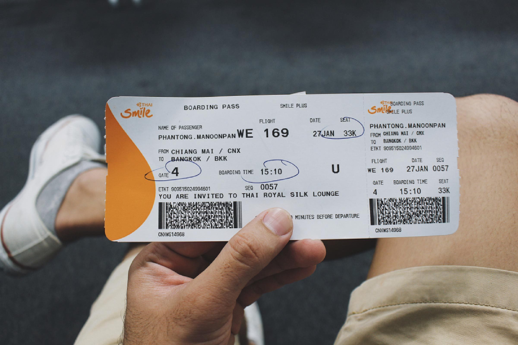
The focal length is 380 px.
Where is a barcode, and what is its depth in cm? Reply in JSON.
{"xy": [200, 214], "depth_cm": 21.8}
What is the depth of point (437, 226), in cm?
21.5
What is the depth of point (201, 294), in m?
0.199
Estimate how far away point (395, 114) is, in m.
0.215
